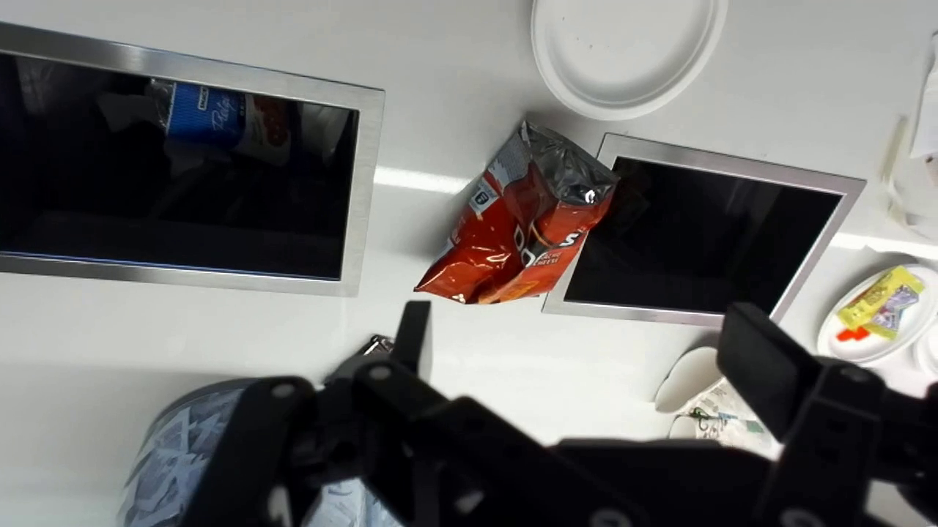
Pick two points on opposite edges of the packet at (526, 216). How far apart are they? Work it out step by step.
Real size ≈ 15.6 cm
Edge pixels: (466, 303), (577, 146)
Apparent size = √((577 - 466)² + (303 - 146)²) = 192 px
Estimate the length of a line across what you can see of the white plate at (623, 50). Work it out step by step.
Real size ≈ 13.5 cm
Edge pixels: (536, 60), (707, 60)
Apparent size = 707 - 536 = 171 px
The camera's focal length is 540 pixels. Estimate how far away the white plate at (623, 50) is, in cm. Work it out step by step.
Depth = focal length · real size / apparent size = 540 · 13.5 / 171 = 42.6 cm
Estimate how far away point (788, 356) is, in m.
0.127
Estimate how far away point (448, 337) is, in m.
0.537
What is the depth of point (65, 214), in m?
0.446
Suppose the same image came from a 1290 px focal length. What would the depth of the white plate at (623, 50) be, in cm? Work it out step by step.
Depth = focal length · real size / apparent size = 1290 · 13.5 / 171 = 101.8 cm
